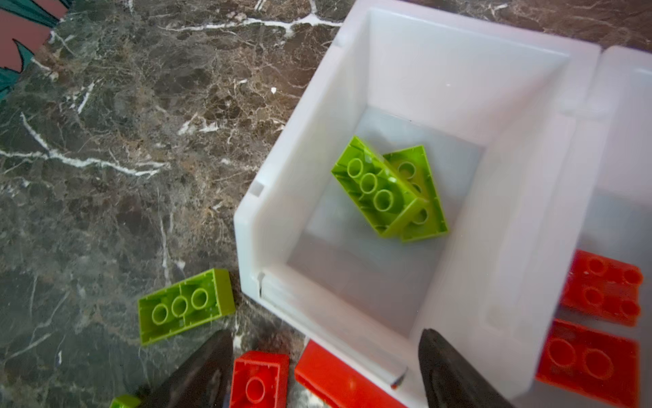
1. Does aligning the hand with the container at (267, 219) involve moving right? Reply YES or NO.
NO.
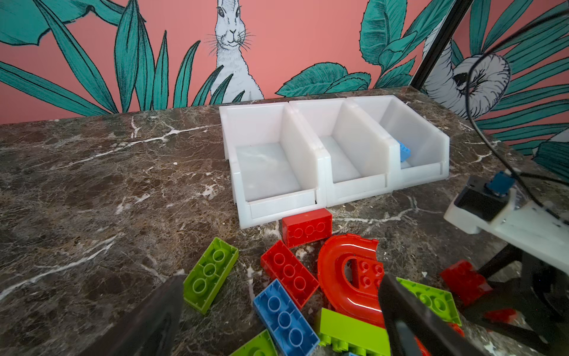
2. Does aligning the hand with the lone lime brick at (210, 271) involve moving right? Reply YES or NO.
NO.
